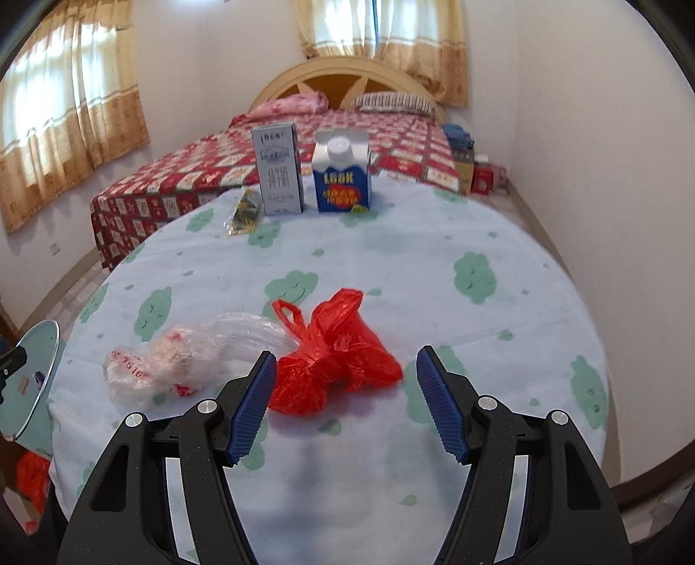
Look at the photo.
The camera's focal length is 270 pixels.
> Any crumpled red plastic bag in view?
Yes
> At which pixel can you see a grey carton, and how far away, in mm?
(278, 170), 325 mm
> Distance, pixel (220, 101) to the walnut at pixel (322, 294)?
I can't tell, because I don't see any walnut.
> Depth estimate for the small packet at pixel (243, 213), please.
I'd say 347 mm.
> Would the blue carton be more than 150 mm from the camera in this shot?
Yes
